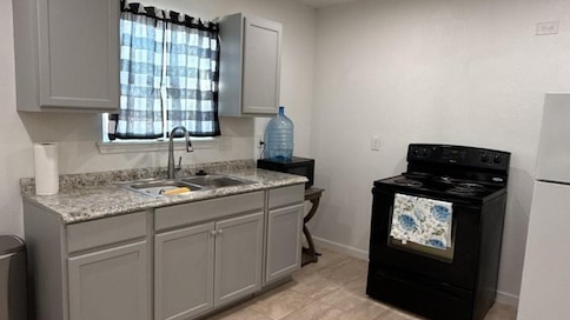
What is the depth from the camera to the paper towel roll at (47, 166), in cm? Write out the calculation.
Edge pixels: (45, 143), (47, 197)
Actual size across the view ≈ 30.9 cm
Apparent size = sqrt((47 - 45)^2 + (197 - 143)^2) = 54 px
Focal length ≈ 410 px
Distance = focal length * actual size / apparent size = 410 * 30.9 / 54 = 234.6 cm
